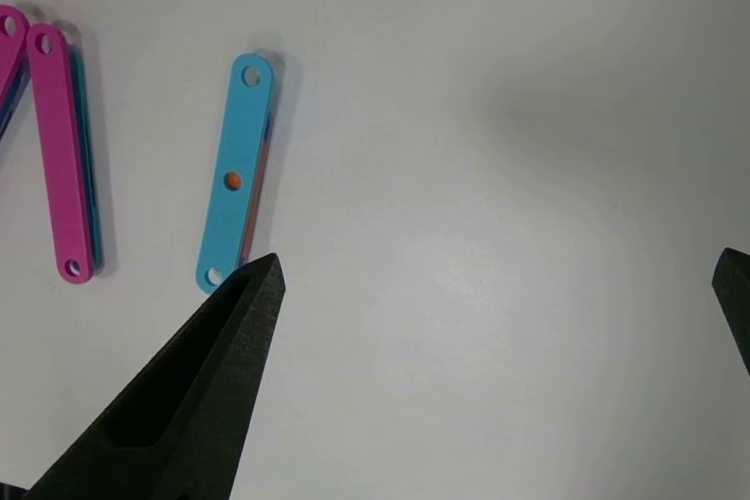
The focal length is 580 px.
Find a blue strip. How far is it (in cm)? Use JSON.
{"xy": [247, 99], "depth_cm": 26.8}
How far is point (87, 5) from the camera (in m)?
0.28
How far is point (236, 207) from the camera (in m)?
0.28
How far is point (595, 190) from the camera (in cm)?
26.5
